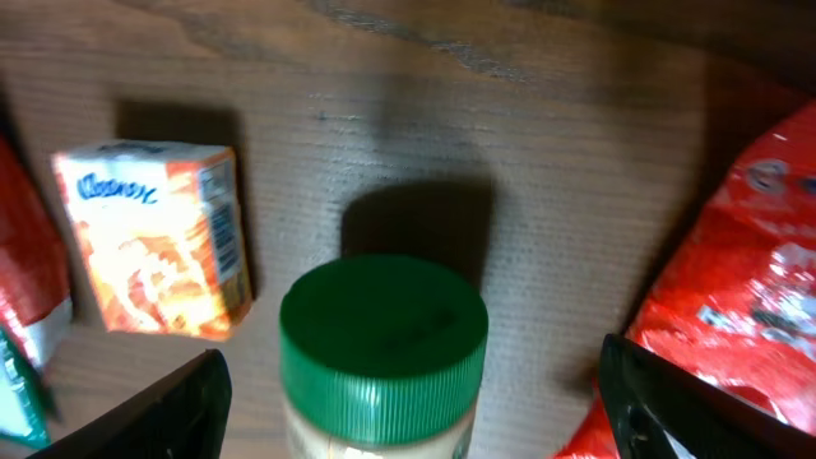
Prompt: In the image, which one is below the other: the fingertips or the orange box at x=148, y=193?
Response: the fingertips

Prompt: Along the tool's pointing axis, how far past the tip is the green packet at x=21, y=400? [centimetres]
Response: 9.1 centimetres

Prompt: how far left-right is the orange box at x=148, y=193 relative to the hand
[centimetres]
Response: 8.4 centimetres left

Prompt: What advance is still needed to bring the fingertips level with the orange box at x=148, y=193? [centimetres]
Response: 5.4 centimetres

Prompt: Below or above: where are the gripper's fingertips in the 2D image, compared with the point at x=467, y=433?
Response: above

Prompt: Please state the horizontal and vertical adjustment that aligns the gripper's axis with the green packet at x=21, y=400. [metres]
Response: 0.209 metres left / 0.107 metres down

